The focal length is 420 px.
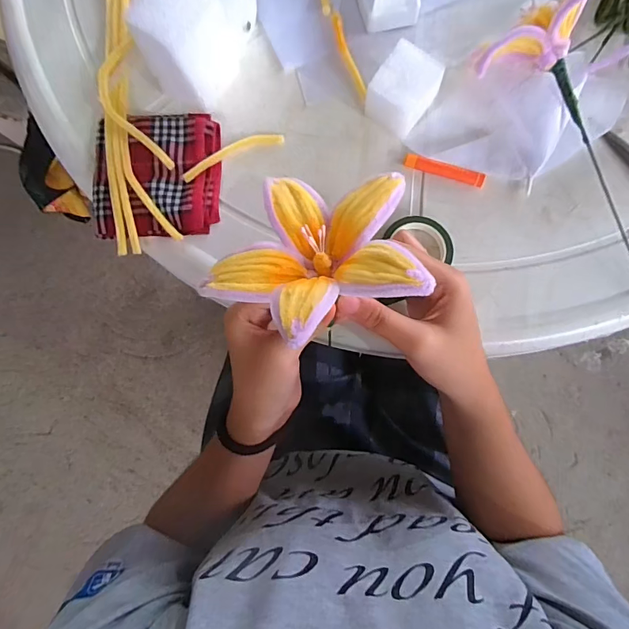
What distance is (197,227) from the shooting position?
35.7cm

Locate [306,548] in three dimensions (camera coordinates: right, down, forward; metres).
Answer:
(-0.006, 0.164, 0.292)

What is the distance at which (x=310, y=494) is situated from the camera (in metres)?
0.386

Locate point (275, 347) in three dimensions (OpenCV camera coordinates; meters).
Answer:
(-0.026, 0.022, 0.277)

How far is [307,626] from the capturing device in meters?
0.237

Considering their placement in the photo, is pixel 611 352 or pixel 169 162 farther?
pixel 611 352

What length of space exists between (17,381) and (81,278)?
31.9 cm

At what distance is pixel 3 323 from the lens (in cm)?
114.5

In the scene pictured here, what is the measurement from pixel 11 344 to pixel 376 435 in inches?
43.06

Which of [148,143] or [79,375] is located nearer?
[148,143]

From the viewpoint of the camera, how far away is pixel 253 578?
0.266 m

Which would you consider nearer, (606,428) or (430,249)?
(430,249)

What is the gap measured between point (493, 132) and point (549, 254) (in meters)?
0.115

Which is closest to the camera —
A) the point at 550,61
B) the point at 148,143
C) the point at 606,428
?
the point at 550,61

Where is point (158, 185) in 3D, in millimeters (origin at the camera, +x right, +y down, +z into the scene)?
(-135, -112, 362)

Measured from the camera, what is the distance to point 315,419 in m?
0.534

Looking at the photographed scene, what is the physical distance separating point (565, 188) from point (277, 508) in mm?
360

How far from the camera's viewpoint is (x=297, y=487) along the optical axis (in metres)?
0.408

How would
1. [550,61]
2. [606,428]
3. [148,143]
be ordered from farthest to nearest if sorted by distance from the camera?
[606,428], [148,143], [550,61]

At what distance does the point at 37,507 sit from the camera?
3.522 ft

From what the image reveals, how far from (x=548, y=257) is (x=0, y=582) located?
1402 millimetres

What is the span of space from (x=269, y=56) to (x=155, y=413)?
36.34 inches

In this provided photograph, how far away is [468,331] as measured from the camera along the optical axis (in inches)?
10.90
